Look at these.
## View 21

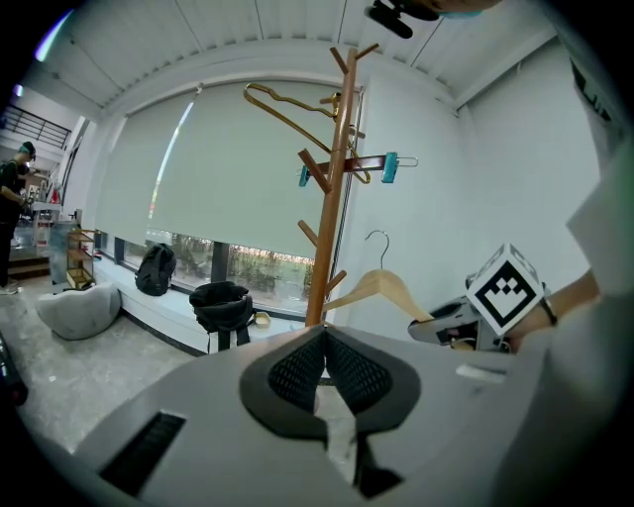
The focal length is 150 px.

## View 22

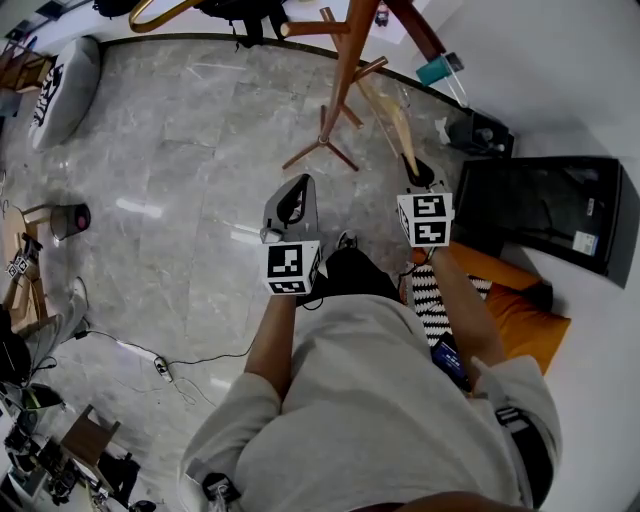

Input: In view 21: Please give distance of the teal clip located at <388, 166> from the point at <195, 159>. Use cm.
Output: 154.3 cm
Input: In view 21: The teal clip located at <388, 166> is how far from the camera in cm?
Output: 23.6 cm
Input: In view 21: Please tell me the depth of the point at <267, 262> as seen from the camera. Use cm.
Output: 121.4 cm
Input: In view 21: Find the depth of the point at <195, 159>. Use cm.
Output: 96.4 cm
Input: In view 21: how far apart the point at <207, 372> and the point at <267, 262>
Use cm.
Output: 122.6 cm
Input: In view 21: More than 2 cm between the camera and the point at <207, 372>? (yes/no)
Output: yes
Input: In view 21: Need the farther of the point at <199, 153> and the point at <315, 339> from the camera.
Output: the point at <199, 153>
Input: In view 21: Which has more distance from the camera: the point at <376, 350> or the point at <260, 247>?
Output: the point at <260, 247>
